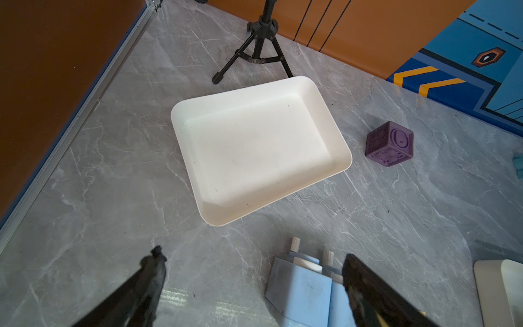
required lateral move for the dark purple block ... right
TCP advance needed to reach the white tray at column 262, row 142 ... 10 inches
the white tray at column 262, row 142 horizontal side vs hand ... right
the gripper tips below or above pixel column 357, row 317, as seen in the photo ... above
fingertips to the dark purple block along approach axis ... 10 inches
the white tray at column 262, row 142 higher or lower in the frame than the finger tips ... higher
